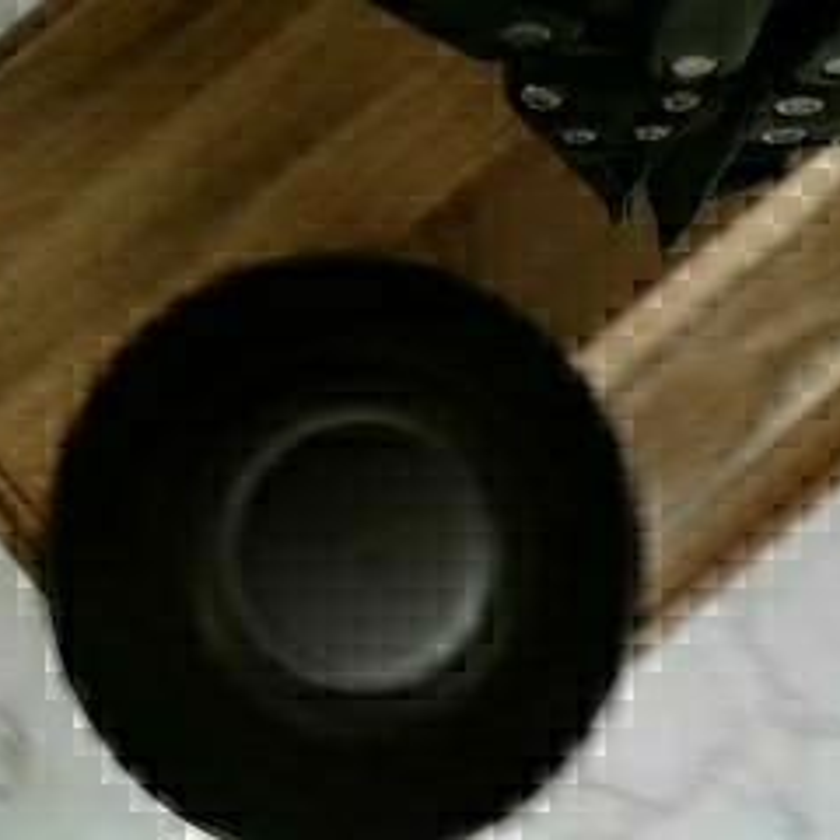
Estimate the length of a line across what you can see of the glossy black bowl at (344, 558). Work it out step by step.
Actual size: about 16.6 cm
Edges: (47, 547), (635, 547)
Size in pixels = 635 - 47 = 588 px
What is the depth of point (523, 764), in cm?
29.9
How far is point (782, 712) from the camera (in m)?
0.368
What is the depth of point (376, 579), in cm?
36.2
